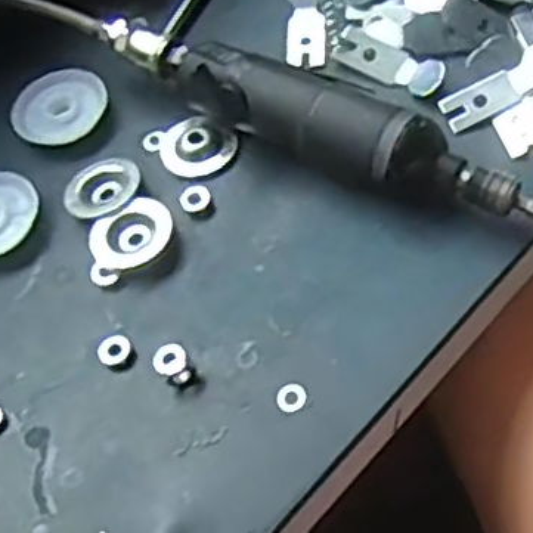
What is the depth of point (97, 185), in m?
0.44
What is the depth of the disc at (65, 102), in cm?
47.1
